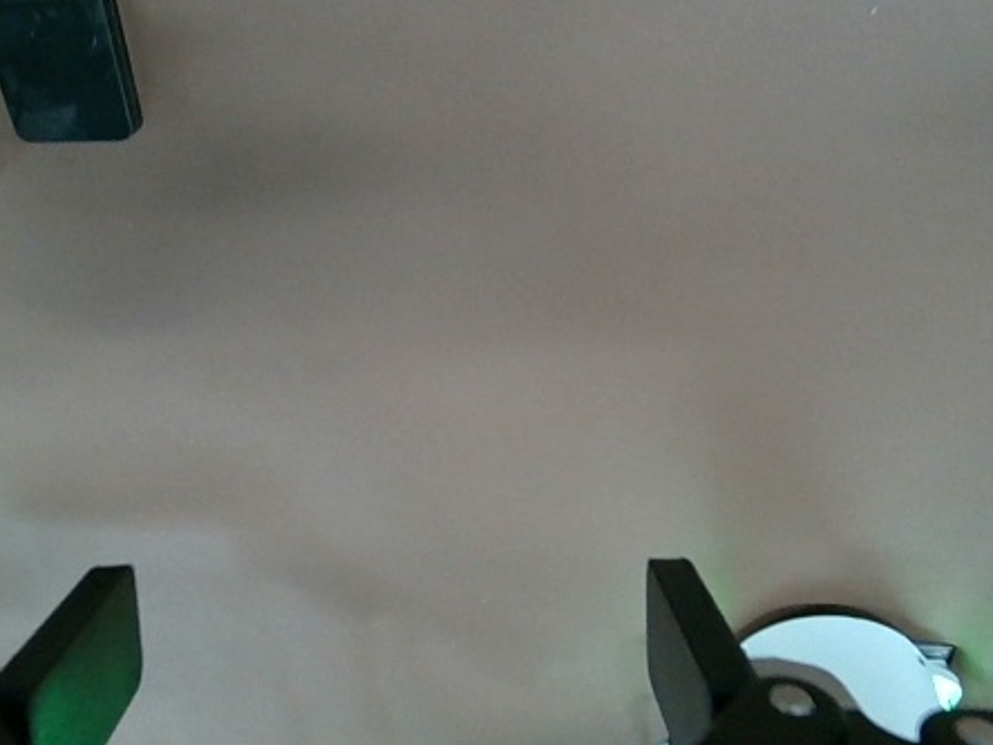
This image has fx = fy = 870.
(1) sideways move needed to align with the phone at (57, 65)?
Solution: 197mm left
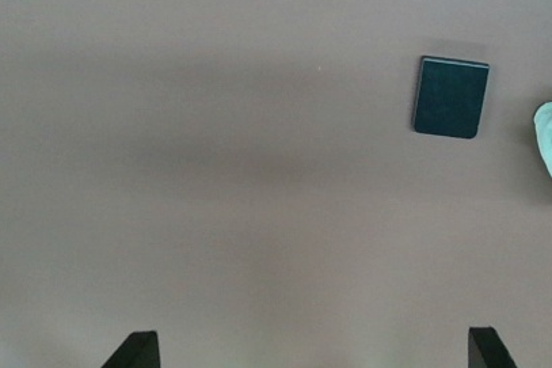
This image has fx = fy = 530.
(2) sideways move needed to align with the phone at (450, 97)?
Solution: 126mm right
